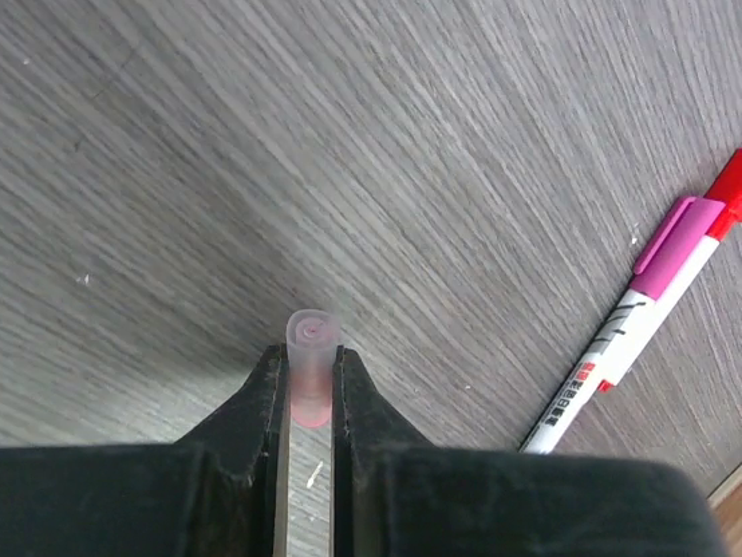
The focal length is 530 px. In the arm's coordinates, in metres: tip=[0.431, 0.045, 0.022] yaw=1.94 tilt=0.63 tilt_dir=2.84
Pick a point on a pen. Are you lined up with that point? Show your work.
Pen: pixel (698, 222)
Where the gripper would land if it went straight down: (306, 359)
Gap right in the image ≈ 0.151 m
Gap up in the image ≈ 0.027 m
Image right, in the arm's axes = (cos(yaw), sin(yaw)) = (cos(1.94), sin(1.94)) = (-0.361, 0.933)
Image up, in the arm's axes = (-sin(yaw), cos(yaw)) = (-0.933, -0.361)
Move = gap right × image right + gap up × image up = 0.151 × (-0.361, 0.933) + 0.027 × (-0.933, -0.361) = (-0.080, 0.131) m
Goal = tip + move = (0.431, 0.045) + (-0.080, 0.131) = (0.351, 0.176) m
Length of the move = √((-0.080)² + 0.131²) = 0.153 m
Lined up (within 0.02 m)? 0.153 ≥ 0.02, so no
